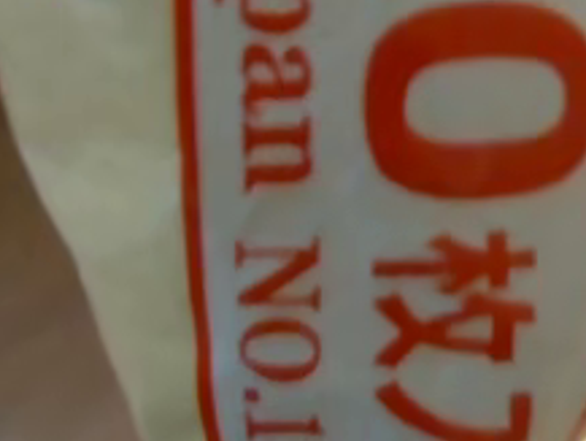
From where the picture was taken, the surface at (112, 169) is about 6 centimetres away.
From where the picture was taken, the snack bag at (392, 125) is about 6 centimetres away.
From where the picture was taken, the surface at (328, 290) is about 6 centimetres away.
